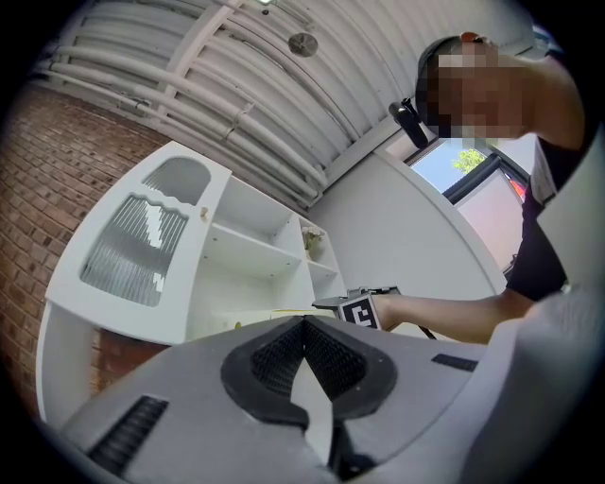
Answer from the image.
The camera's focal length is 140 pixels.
Estimate the camera's range to point <242, 293>. I need it in centimetres. No need to be exact.
Measured from the camera, point <242, 293> is 58 cm away.

Report the depth value at the shelf at <250, 250>. I need it in centimetres. No need to be exact.
The photo places the shelf at <250, 250> at a depth of 52 cm.

Guess how far point <219, 193> is from the lens. I need it in centimetres. No need to be exact.
The range from the camera to point <219, 193> is 46 cm.

